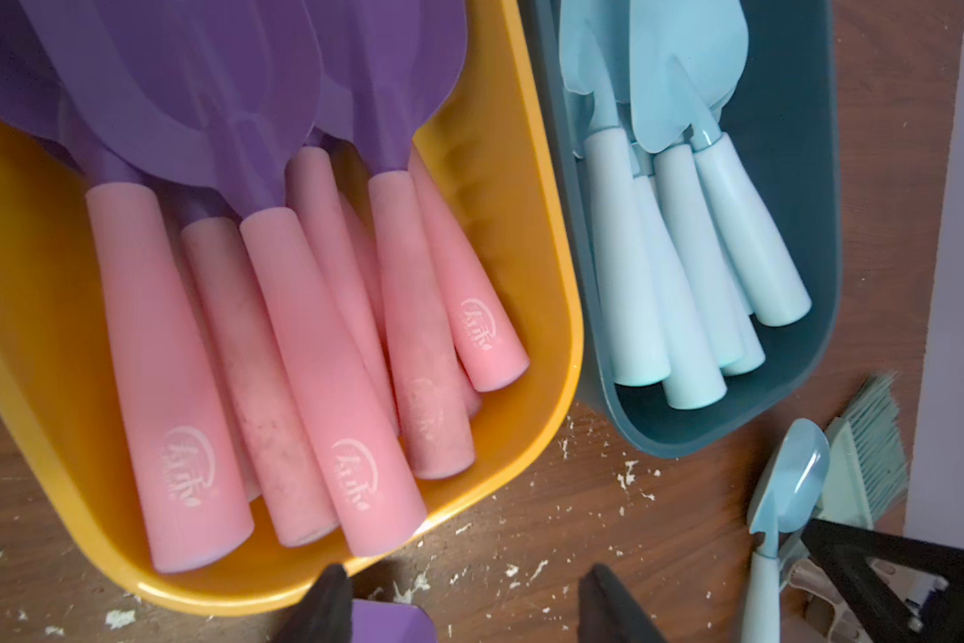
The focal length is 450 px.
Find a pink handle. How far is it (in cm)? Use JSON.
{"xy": [197, 518], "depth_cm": 12.6}
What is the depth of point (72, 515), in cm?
11.3
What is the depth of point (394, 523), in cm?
13.8
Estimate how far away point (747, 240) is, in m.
0.222
